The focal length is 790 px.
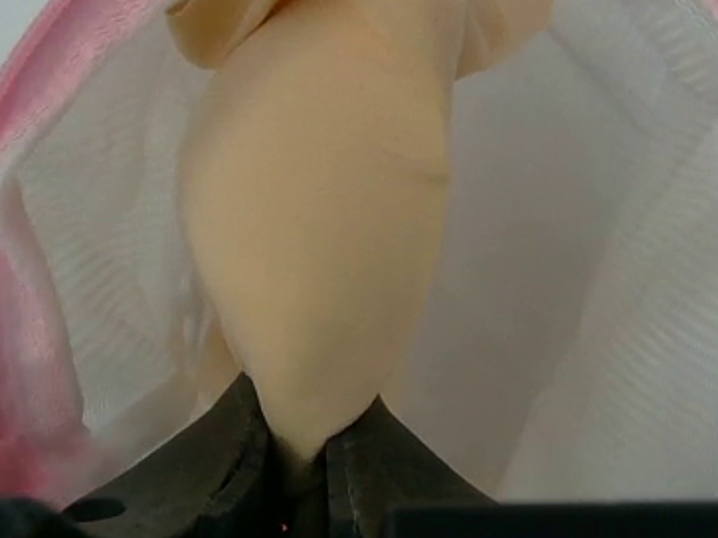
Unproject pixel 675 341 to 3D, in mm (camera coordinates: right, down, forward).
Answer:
(92, 21, 230)

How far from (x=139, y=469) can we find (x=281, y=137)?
0.051 m

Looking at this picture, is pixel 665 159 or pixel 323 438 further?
pixel 665 159

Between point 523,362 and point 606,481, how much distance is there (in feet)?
0.140

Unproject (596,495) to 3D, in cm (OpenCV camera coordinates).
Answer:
(7.2, 6.8, 23.8)

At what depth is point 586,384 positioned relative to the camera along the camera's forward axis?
9.44 inches

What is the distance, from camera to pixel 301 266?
0.111 m

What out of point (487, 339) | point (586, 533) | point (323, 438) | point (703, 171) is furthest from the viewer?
point (487, 339)

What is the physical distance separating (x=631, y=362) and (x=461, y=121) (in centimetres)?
9.1

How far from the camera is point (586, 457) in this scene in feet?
0.786

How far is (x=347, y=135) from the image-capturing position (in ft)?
0.376

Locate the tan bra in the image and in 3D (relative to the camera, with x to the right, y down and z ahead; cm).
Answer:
(323, 196), at (-0.5, -1.0, 11.3)

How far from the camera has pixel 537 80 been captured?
242 millimetres

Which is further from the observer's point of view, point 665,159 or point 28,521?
point 665,159

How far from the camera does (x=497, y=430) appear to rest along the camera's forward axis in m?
0.250

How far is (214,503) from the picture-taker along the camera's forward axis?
75 mm

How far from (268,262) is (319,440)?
2.6 centimetres

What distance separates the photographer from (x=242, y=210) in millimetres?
113
